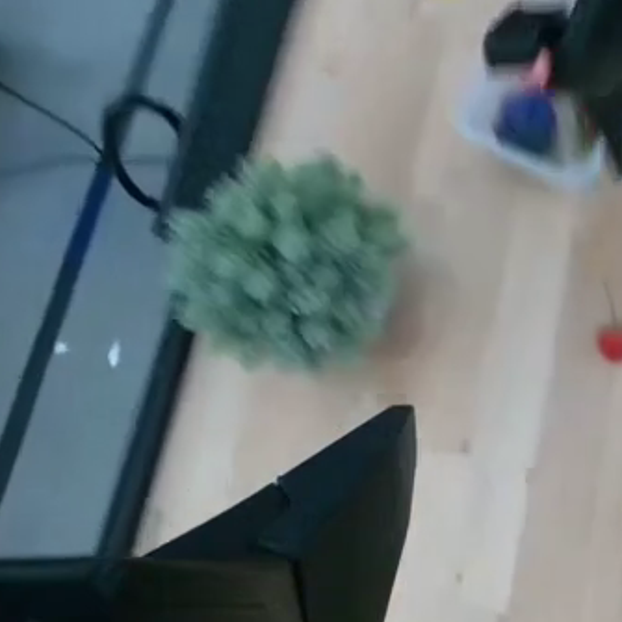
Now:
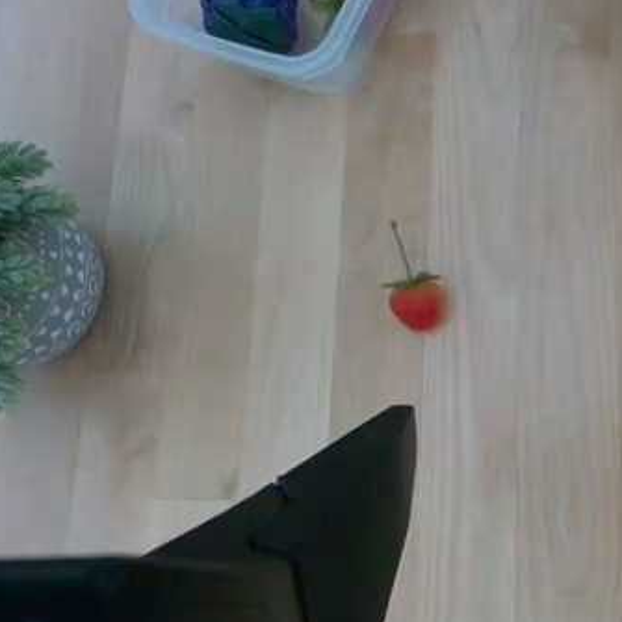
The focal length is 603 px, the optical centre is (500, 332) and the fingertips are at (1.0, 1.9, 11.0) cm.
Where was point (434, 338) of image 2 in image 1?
out of view
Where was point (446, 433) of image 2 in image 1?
out of view
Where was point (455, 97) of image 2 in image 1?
out of view
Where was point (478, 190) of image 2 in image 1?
out of view
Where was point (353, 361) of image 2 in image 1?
[562, 376]
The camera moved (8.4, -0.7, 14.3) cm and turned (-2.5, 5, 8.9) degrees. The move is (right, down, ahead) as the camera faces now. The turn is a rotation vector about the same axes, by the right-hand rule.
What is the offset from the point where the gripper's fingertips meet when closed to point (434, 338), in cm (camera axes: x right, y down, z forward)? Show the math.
In image 1: out of view, so can't triangulate
Depth ≈ 29.8 cm
Right of the camera = (x - centre x) * depth / focal length = (434 - 500) * 29.8 / 603 = -3.3 cm
Down from the camera = (y - centre y) * depth / focal length = (338 - 332) * 29.8 / 603 = 0.3 cm
From the fingertips = (right, down, depth) - fingertips = (-3.3, 0.3, 29.8) - (1.0, 1.9, 11.0) = (-4.3, -1.6, 18.8) cm
If I closed now, would that point be between the fingertips? no
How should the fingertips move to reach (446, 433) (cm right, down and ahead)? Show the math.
In image 1: out of view, so can't triangulate
Depth ≈ 28.8 cm
Right of the camera = (x - centre x) * depth / focal length = (446 - 500) * 28.8 / 603 = -2.6 cm
Down from the camera = (y - centre y) * depth / focal length = (433 - 332) * 28.8 / 603 = 4.8 cm
From the fingertips = (right, down, depth) - fingertips = (-2.6, 4.8, 28.8) - (1.0, 1.9, 11.0) = (-3.6, 2.9, 17.8) cm
If I closed now, would that point be between the fingertips? no
